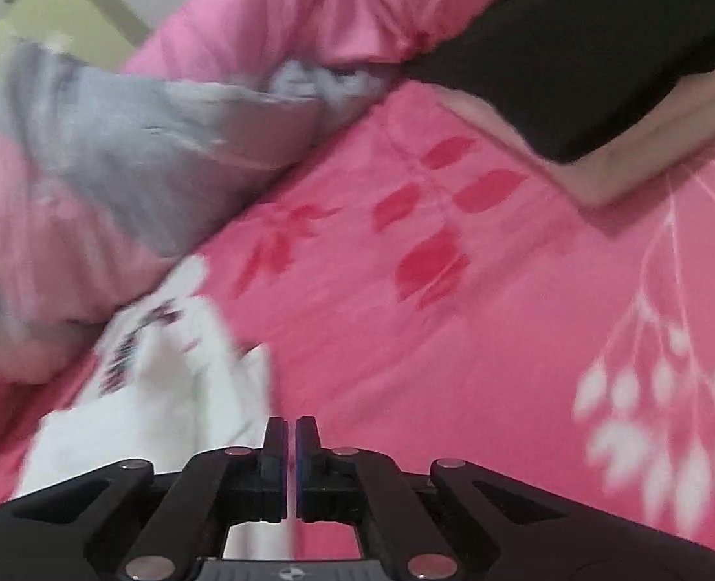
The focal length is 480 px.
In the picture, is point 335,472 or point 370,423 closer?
point 335,472

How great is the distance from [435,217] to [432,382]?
140 mm

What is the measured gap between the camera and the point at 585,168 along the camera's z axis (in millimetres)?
195

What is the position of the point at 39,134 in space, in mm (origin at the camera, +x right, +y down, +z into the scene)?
(-409, -214, 511)

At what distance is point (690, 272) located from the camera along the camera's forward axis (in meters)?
0.151

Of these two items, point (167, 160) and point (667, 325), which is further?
point (167, 160)

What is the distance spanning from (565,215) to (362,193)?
212mm

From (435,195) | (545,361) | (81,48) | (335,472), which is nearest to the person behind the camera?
(335,472)

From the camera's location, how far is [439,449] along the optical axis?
17.6 centimetres

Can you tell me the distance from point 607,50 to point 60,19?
90.83 inches

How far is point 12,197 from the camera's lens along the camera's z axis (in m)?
0.495

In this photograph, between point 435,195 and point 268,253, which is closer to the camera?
point 435,195

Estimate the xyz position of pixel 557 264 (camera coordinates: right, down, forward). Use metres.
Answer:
(0.090, -0.012, 0.205)

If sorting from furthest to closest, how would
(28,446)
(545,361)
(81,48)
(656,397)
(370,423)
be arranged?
(81,48) > (28,446) > (370,423) > (545,361) > (656,397)

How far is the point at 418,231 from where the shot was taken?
1.021 ft

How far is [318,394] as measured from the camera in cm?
24.9

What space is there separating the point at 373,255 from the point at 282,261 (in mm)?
116

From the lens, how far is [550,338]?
0.585ft

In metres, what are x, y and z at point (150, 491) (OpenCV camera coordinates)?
(-0.038, 0.038, 0.079)

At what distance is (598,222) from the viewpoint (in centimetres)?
20.4

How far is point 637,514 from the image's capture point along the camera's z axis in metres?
0.110

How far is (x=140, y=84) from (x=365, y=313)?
1.378ft

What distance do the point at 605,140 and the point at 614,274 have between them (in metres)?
0.055
